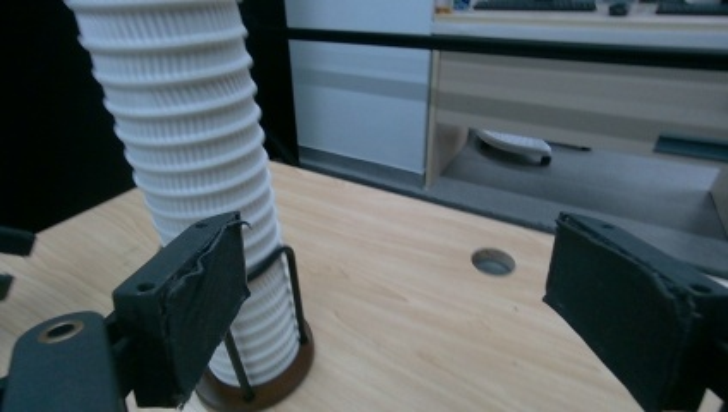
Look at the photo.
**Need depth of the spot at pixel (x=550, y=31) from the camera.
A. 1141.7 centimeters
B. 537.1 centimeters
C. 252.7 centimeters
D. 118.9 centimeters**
D.

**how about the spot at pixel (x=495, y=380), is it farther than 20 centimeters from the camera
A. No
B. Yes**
B.

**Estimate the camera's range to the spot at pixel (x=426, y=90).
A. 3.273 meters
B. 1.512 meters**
B.

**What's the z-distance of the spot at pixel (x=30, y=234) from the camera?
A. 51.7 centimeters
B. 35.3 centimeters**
B.

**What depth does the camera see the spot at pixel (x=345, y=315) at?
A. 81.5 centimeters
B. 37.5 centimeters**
B.

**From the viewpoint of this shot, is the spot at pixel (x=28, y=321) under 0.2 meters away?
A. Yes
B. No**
B.

